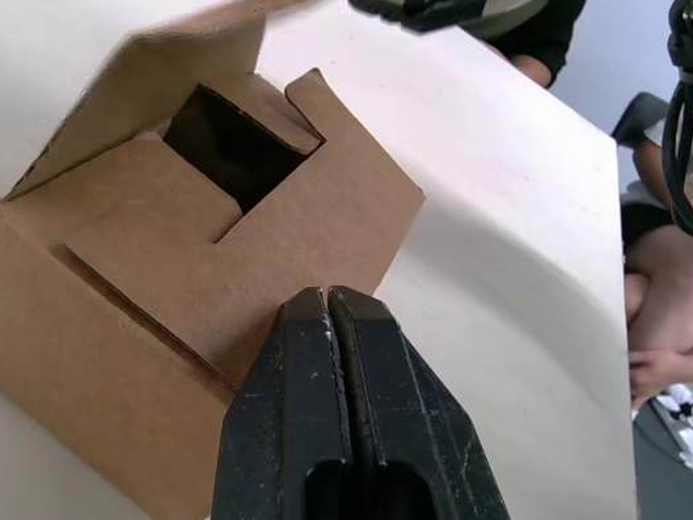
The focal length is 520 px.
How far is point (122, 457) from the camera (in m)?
0.117
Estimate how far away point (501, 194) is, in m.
0.376
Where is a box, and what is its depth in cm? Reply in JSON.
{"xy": [194, 195], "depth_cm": 11.2}
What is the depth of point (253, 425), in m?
0.062
